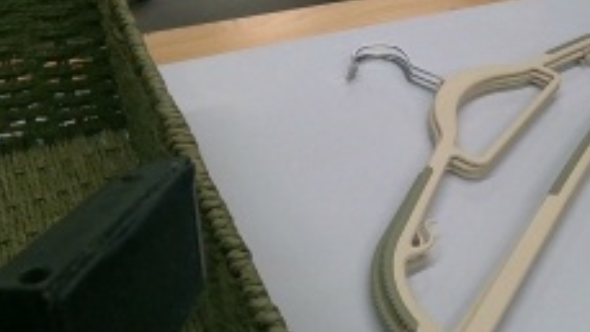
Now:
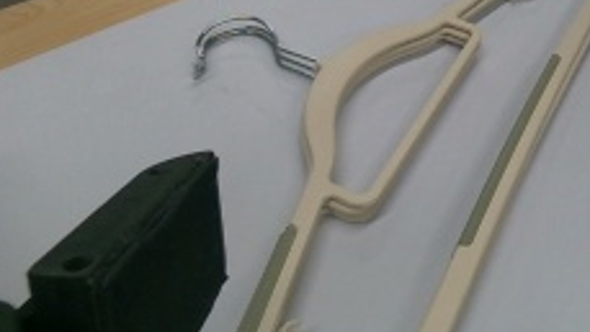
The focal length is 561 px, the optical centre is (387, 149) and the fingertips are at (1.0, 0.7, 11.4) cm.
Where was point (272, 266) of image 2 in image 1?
[416, 187]
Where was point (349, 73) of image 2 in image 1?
[465, 87]
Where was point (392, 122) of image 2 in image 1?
[495, 123]
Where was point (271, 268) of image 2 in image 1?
[416, 188]
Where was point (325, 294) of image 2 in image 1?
[451, 214]
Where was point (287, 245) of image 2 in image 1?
[425, 178]
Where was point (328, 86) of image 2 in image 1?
[451, 93]
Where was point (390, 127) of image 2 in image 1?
[493, 126]
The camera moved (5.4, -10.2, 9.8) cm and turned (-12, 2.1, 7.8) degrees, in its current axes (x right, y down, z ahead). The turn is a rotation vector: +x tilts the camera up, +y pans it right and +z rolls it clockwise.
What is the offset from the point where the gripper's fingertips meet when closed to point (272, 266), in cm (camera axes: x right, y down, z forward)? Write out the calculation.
In image 1: (416, 187)
Lens distortion: small
Without the rotation = (416, 187) rotated by (12, -2.1, -7.8) degrees = (392, 66)
Disparity in y = 66 − 266 = -200 px
Pixels from centre = 66 − 149 = -83 px
Depth = (focal length × move down − pixels from centre × move ahead) ÷ disparity = (561 × (-10.2) − (-83) × 9.8) ÷ (-200) = (-5722.2 − (-813.4)) ÷ (-200) = -4908.8 ÷ (-200) = 24.5 cm
Right of the camera = (x − centre x) × depth ÷ focal length = (272 − 387) × 24.5 ÷ 561 = -5.0 cm
Down from the camera = (y − centre y) × depth ÷ focal length = (266 − 149) × 24.5 ÷ 561 = 5.1 cm
From the fingertips = (right, down, depth) − fingertips = (-5.0, 5.1, 24.5) − (1.0, 0.7, 11.4) = (-6.0, 4.4, 13.1) cm
Would the fingertips close on that exact spot? no
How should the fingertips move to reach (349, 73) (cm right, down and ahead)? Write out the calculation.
In image 1: (465, 87)
Lens distortion: small
Without the rotation = (465, 87) rotated by (12, -2.1, -7.8) degrees = (430, -45)
Disparity in y = -45 − 73 = -118 px
Pixels from centre = -45 − 149 = -194 px
Depth = (focal length × move down − pixels from centre × move ahead) ÷ disparity = (561 × (-10.2) − (-194) × 9.8) ÷ (-118) = (-5722.2 − (-1901.2)) ÷ (-118) = -3821 ÷ (-118) = 32.4 cm
Right of the camera = (x − centre x) × depth ÷ focal length = (349 − 387) × 32.4 ÷ 561 = -2.2 cm
Down from the camera = (y − centre y) × depth ÷ focal length = (73 − 149) × 32.4 ÷ 561 = -4.4 cm
From the fingertips = (right, down, depth) − fingertips = (-2.2, -4.4, 32.4) − (1.0, 0.7, 11.4) = (-3.2, -5.1, 21.0) cm
Would the fingertips close on that exact spot? no
